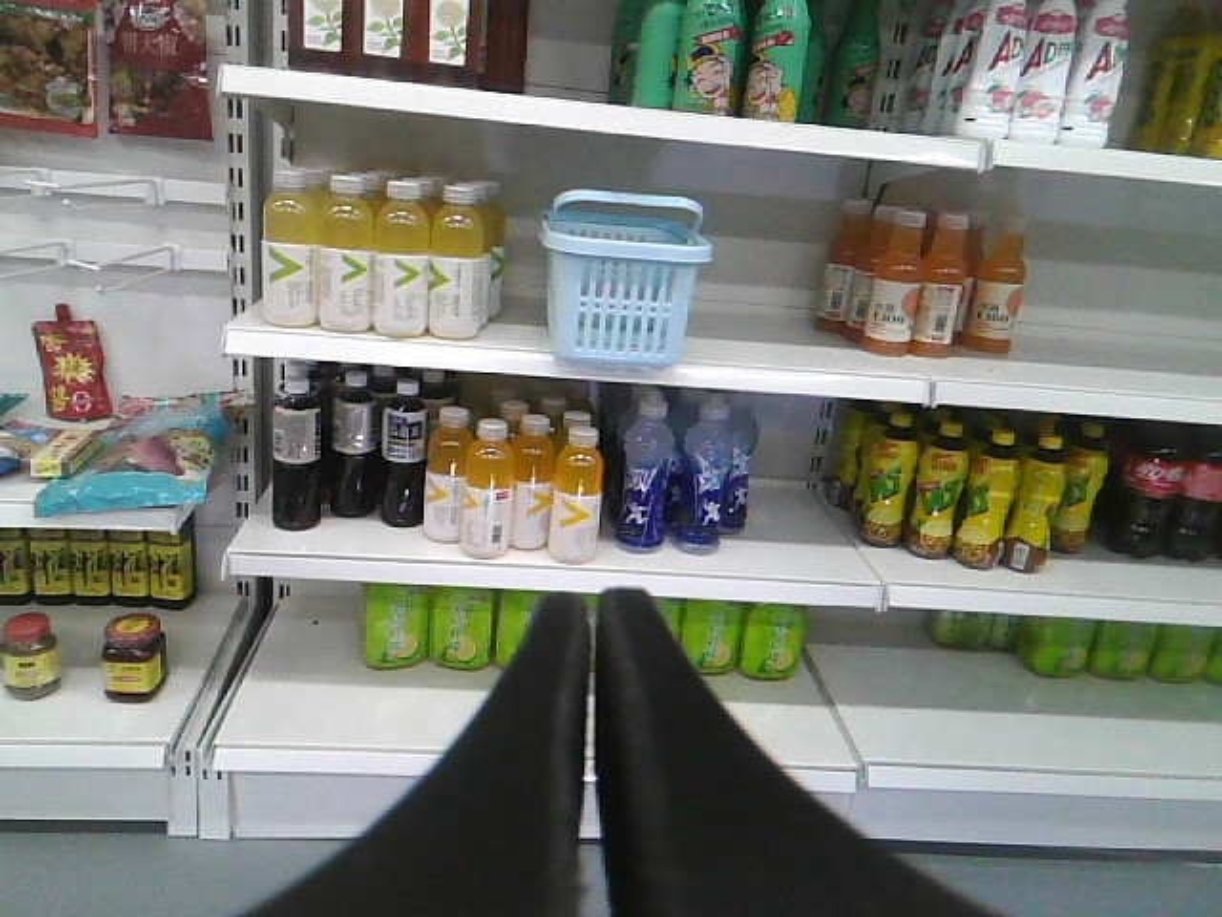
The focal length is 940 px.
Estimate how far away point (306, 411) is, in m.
1.215
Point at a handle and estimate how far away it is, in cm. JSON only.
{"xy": [694, 209], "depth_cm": 105.7}
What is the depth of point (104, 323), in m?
1.433
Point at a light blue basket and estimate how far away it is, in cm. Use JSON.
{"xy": [621, 268], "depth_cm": 100.2}
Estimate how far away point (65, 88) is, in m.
1.279
